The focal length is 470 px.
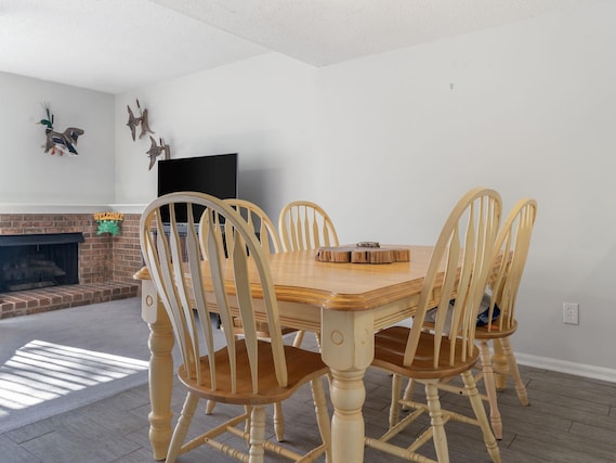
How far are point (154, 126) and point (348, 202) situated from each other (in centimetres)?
265

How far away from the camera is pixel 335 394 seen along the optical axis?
46.5 inches

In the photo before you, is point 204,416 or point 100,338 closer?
point 204,416

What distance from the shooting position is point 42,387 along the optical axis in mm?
2490

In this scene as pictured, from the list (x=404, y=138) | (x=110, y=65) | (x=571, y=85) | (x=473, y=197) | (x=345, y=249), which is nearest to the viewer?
(x=473, y=197)

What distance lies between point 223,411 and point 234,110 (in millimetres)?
2968

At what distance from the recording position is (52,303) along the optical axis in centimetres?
450

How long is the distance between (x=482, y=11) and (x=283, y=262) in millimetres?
1990

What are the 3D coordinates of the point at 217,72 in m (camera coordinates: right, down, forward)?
(-0.87, -1.53, 4.52)

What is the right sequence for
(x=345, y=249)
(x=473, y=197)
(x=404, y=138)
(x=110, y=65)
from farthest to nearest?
(x=110, y=65) → (x=404, y=138) → (x=345, y=249) → (x=473, y=197)

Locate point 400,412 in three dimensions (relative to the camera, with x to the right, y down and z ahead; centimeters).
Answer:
(42, 82, 213)

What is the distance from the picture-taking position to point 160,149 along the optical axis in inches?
194

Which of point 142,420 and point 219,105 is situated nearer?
point 142,420

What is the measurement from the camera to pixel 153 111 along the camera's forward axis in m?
5.12

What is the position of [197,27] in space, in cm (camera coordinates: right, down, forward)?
(-83, -153, 353)

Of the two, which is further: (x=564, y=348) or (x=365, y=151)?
(x=365, y=151)

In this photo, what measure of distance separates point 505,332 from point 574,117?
4.90 ft

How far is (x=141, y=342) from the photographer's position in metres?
3.37

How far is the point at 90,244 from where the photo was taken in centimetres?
536

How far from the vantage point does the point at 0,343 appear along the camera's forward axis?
338 centimetres

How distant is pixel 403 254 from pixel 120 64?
3.74 metres

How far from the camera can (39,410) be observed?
86.3 inches

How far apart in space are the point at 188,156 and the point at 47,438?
3.27 metres
